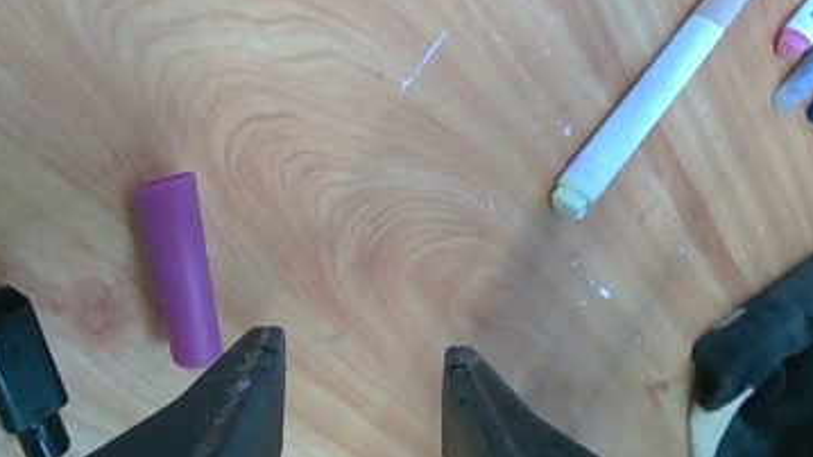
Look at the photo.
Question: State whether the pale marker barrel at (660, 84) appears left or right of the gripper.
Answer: right

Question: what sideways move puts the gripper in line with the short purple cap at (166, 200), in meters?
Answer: 0.040 left

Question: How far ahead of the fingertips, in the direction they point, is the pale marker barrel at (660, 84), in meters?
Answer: 0.151

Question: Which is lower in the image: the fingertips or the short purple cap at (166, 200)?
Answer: the fingertips

